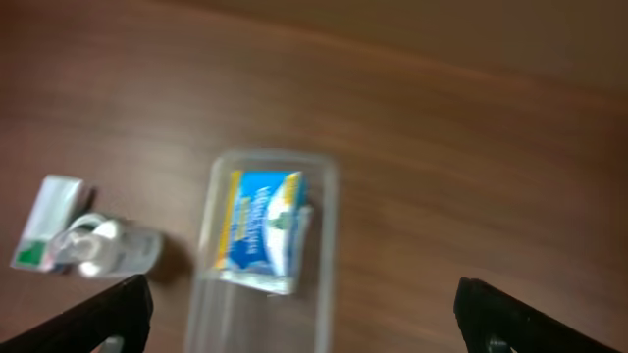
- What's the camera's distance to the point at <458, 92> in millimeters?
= 457
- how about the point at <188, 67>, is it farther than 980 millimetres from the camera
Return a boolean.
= false
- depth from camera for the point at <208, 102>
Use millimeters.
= 477
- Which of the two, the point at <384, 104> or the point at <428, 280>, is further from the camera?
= point at <384, 104>
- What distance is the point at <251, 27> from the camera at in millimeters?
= 510
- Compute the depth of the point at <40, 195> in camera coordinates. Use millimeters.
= 421
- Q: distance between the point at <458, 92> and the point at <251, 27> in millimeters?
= 335
